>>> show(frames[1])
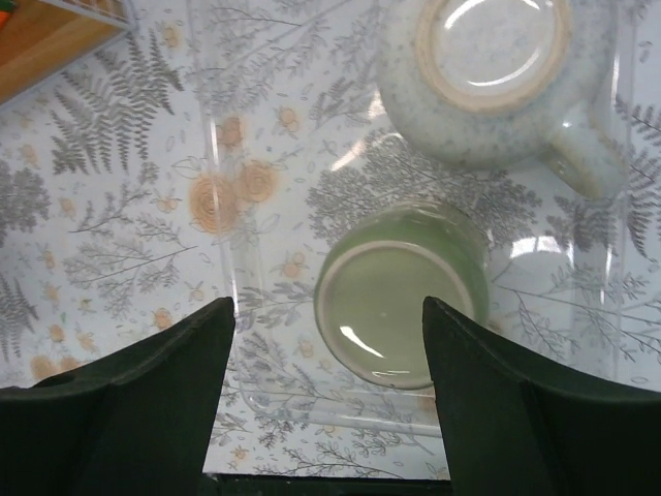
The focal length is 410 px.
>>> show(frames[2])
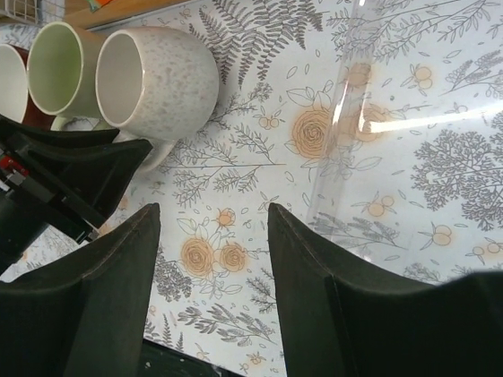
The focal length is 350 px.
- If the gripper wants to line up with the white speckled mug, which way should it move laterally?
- Left
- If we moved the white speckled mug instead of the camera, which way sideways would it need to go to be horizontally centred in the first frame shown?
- Left
